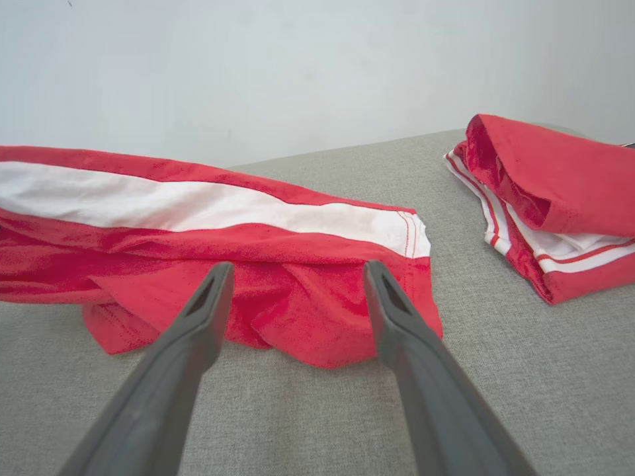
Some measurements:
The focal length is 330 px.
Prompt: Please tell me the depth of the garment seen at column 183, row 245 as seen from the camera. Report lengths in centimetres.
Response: 19.6

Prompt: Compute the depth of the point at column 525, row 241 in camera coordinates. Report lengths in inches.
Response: 8.4

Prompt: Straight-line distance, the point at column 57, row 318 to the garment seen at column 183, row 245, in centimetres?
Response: 13.2

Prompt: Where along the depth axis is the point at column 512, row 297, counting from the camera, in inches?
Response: 7.8

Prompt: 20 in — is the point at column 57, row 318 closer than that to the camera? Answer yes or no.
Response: yes

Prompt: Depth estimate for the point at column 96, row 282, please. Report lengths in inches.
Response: 7.5

